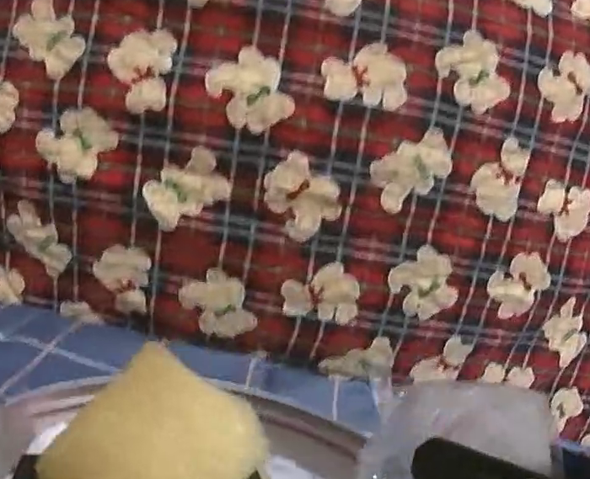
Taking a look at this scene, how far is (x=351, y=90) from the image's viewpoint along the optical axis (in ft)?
1.45

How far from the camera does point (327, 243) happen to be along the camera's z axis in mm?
479

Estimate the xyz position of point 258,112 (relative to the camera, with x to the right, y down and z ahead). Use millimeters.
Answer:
(-27, -110, 440)

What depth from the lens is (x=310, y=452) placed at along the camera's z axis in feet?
1.01

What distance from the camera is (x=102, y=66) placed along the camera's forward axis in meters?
0.42

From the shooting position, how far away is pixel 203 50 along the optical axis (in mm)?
431

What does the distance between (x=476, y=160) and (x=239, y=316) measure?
0.28 metres

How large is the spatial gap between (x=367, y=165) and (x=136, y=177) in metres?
0.21

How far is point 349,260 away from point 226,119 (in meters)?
0.17

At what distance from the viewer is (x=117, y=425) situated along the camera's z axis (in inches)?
3.91

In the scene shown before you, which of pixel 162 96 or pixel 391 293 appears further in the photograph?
pixel 391 293

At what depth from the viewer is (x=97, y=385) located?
0.885ft

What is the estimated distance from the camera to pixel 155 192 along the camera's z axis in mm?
454

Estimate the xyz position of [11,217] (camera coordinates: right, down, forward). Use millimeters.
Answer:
(-281, -30, 463)

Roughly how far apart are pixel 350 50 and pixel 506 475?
38.6 cm

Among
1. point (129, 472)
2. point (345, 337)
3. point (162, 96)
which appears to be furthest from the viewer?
point (345, 337)

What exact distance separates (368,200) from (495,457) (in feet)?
1.13

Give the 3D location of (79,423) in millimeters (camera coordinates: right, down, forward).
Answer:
(-46, 40, 99)

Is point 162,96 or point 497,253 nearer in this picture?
point 162,96

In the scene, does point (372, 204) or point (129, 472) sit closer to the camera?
point (129, 472)

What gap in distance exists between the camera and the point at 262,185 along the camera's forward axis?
45.9 centimetres

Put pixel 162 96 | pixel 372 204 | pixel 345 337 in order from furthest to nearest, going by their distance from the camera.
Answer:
pixel 345 337
pixel 372 204
pixel 162 96
